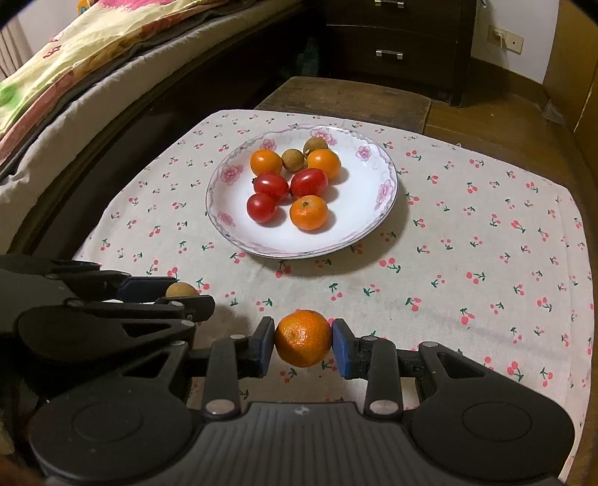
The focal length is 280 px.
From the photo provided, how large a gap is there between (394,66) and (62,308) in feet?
3.528

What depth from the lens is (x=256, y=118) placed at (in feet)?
1.277

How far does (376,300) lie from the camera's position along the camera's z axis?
0.720 ft

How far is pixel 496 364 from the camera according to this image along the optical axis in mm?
173

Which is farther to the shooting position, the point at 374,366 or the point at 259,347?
the point at 259,347

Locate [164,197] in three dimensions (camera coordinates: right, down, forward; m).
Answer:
(-0.173, -0.079, 0.317)

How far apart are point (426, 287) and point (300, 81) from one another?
1.508ft

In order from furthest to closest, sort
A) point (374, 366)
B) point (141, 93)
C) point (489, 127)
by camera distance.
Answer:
point (489, 127)
point (141, 93)
point (374, 366)

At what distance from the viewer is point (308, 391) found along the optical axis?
191mm

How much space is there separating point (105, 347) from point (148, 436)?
5.2 centimetres

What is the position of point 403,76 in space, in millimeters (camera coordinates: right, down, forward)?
(369, -660, 797)

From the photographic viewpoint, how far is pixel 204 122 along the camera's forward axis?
1.350ft

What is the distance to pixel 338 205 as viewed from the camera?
0.268 metres

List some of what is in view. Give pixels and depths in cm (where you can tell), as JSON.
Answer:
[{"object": "small tangerine", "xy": [304, 338], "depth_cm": 13.4}, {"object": "bed", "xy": [75, 75]}, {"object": "white flowered plate", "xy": [348, 221], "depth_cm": 25.3}, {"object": "cherry-print cloth", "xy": [486, 243], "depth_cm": 22.8}]

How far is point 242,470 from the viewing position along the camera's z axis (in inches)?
1.50

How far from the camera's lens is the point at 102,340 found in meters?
0.080

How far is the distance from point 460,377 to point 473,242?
206mm

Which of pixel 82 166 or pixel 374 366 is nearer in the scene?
pixel 374 366
